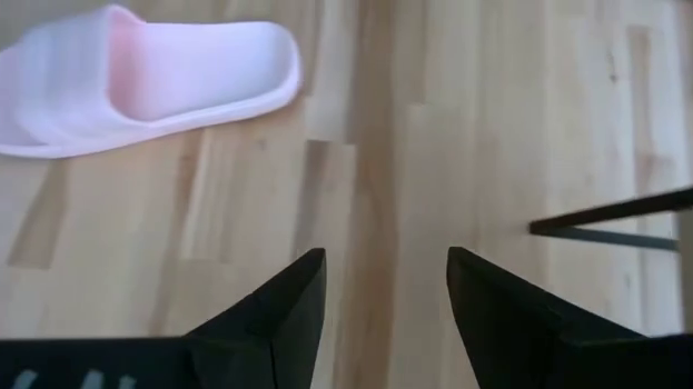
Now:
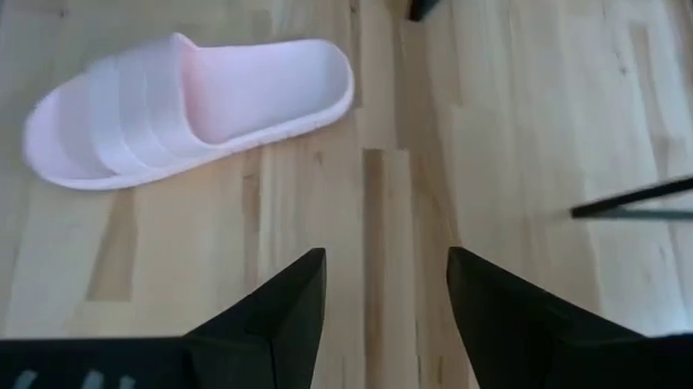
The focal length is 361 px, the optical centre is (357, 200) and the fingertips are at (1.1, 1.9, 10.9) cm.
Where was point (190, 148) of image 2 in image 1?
[116, 123]
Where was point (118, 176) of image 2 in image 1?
[47, 145]
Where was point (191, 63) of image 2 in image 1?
[131, 38]
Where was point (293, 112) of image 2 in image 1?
[234, 95]
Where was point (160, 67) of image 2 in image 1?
[90, 39]
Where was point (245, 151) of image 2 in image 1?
[185, 131]
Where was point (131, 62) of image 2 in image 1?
[63, 34]
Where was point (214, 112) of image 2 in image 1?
[151, 89]
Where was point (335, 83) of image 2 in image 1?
[278, 69]
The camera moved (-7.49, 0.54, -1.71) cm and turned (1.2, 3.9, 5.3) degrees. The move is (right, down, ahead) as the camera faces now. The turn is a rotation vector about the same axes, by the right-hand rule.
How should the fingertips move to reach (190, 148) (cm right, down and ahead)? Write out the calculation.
Match in image 1: (116, 123)
Lens distortion: small
Corrected for the turn = (116, 123) rotated by (-1.2, -3.9, -5.3) degrees = (74, 152)
Shift in x = 74 - 190 = -116 px
Pixels from centre = 74 - 357 = -283 px
Depth = (focal length * move right - pixels from centre * move ahead) / shift = (361 * (-7.49) - (-283) * (-1.71)) / (-116) = (-2703.89 - 483.93) / (-116) = -3187.82 / (-116) = 27.5 cm
Right of the camera = (x - centre x) * depth / focal length = (190 - 357) * 27.5 / 361 = -12.7 cm
Down from the camera = (y - centre y) * depth / focal length = (148 - 200) * 27.5 / 361 = -4.0 cm
Offset = (right, down, depth) - fingertips = (-12.7, -4.0, 27.5) - (1.1, 1.9, 10.9) = (-13.8, -5.9, 16.6) cm
Between the fingers? no
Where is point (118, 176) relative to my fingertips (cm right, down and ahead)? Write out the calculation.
Match in image 1: (47, 145)
Lens distortion: small
Corrected for the turn = (47, 145) rotated by (-1.2, -3.9, -5.3) degrees = (-1, 181)
Shift in x = -1 - 118 = -119 px
Pixels from centre = -1 - 357 = -358 px
Depth = (focal length * move right - pixels from centre * move ahead) / shift = (361 * (-7.49) - (-358) * (-1.71)) / (-119) = (-2703.89 - 612.18) / (-119) = -3316.07 / (-119) = 27.9 cm
Right of the camera ~ -18.7 cm
Down from the camera ~ -1.9 cm
Offset = (right, down, depth) - fingertips = (-18.7, -1.9, 27.9) - (1.1, 1.9, 10.9) = (-19.8, -3.8, 17.0) cm
Between the fingers? no
